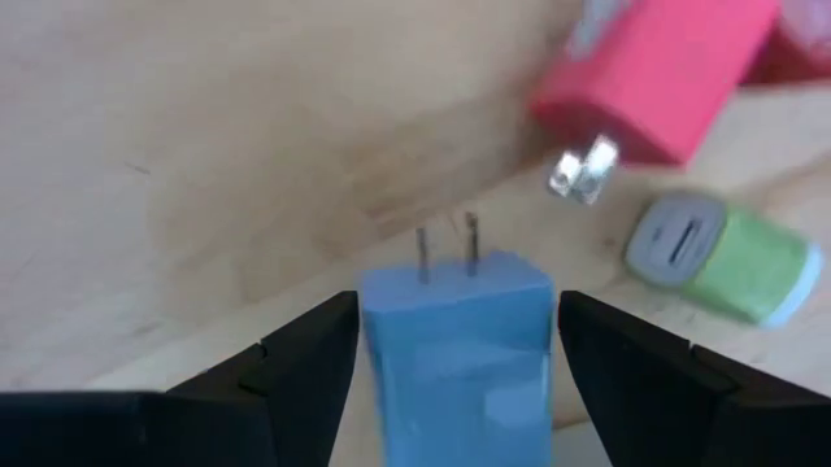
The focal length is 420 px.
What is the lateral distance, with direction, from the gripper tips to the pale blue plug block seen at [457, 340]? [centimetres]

From here, 0.2 centimetres left.

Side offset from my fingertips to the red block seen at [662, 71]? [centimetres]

Just about 3.7 centimetres right.

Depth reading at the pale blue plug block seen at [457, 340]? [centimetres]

The depth is 9.1 centimetres.

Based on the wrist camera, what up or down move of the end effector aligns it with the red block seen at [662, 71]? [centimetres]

5.7 centimetres up relative to the gripper axis.

